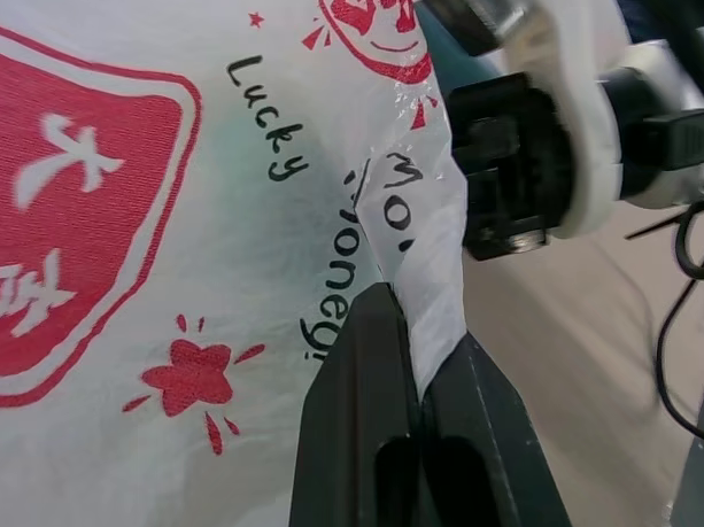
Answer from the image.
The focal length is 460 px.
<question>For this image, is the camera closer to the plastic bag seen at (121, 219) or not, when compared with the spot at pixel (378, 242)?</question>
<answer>no</answer>
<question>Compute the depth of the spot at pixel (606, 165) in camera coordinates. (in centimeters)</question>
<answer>14.1cm</answer>
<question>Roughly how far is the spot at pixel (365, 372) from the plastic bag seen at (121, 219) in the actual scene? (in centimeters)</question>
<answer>8.1cm</answer>
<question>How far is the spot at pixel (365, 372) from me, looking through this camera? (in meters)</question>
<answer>0.065m</answer>
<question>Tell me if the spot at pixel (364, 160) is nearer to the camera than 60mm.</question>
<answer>no</answer>
